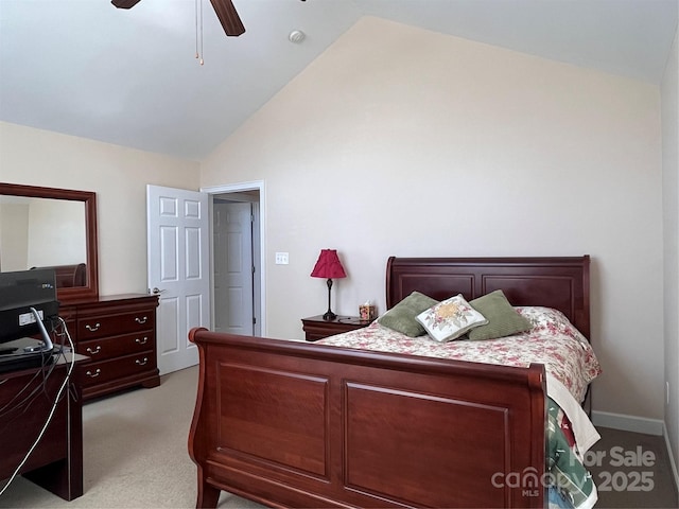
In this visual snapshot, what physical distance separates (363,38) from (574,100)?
2.00m

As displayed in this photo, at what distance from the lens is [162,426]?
3316mm

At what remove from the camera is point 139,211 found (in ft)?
15.2

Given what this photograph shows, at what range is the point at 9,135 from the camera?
3.61 meters

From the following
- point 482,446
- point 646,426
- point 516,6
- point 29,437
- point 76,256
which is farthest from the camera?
point 76,256

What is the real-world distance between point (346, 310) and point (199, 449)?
2284 millimetres

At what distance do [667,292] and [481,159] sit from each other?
1.60 metres

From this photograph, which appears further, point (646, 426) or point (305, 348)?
point (646, 426)

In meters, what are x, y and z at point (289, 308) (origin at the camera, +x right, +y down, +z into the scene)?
(-0.53, 0.57, 4.66)

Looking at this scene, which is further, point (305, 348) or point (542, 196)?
point (542, 196)

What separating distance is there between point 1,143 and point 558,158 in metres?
4.41

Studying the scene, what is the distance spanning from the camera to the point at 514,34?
308cm

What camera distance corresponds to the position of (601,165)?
3.20 m

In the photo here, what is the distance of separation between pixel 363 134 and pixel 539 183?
5.43 feet

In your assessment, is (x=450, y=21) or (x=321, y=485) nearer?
(x=321, y=485)

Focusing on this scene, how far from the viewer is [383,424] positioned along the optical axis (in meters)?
1.75

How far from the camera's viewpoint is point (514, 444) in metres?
1.48

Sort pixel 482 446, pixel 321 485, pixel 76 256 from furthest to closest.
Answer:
pixel 76 256
pixel 321 485
pixel 482 446

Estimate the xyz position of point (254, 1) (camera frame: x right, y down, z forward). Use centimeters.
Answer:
(-67, -197, 343)

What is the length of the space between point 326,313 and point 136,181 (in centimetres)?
242

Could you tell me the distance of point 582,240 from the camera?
10.7ft

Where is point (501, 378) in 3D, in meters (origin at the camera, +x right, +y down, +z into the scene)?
(0.55, 0.42, 1.48)

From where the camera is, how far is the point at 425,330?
3.04 metres
